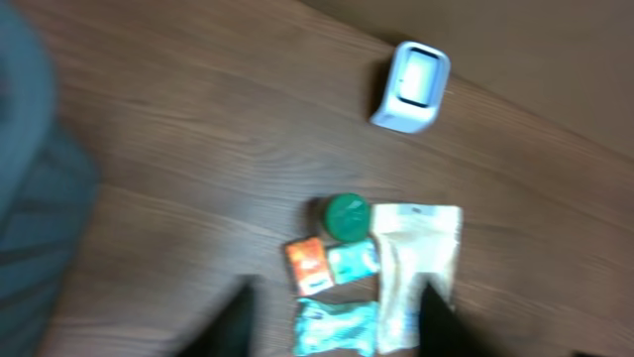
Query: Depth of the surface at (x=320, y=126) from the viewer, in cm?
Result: Approximately 52.4 centimeters
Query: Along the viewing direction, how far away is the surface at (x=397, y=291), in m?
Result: Approximately 0.505 meters
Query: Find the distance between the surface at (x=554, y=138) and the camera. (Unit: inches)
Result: Approximately 27.4 inches
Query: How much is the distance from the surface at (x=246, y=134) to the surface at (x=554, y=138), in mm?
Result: Approximately 659 millimeters
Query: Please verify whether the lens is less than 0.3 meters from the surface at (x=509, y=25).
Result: No
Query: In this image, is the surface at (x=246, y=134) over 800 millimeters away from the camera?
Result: No
